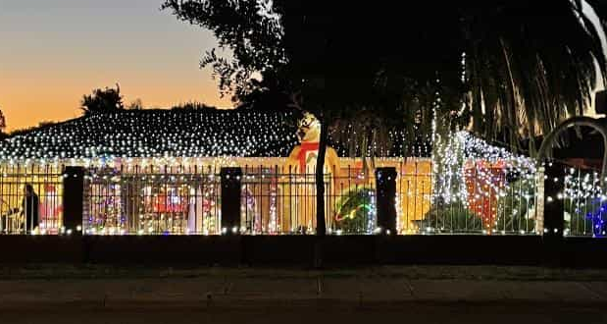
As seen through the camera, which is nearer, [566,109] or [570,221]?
[570,221]

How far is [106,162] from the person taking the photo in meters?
22.9

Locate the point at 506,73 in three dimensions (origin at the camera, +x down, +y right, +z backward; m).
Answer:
(-1.94, 4.43, -19.23)

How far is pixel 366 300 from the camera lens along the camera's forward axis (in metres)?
11.7

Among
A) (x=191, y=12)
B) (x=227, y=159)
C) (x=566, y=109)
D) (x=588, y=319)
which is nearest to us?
(x=588, y=319)

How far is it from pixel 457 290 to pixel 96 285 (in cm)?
524

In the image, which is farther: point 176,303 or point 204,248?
point 204,248

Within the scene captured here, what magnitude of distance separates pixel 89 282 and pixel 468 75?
9.68 m

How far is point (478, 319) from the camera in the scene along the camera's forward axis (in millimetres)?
10736

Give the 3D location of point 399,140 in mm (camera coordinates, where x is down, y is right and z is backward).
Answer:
(-576, 2627, -24059)

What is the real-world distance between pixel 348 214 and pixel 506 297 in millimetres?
4125

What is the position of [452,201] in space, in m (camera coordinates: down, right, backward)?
(0.70, 2.62, -15.48)

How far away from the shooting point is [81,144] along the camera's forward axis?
25.7 m

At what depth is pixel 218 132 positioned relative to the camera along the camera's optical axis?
27.4 metres

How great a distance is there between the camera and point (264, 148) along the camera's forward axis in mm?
25263

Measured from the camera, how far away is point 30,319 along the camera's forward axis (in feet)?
34.7

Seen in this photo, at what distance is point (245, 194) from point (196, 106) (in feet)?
69.0

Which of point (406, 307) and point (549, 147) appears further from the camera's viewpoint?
point (549, 147)

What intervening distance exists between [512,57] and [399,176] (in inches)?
192

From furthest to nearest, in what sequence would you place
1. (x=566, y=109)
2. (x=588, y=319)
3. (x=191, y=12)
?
(x=566, y=109) > (x=191, y=12) > (x=588, y=319)

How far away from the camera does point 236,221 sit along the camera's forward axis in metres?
15.2

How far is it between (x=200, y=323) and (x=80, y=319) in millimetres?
1479

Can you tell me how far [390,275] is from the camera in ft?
45.8
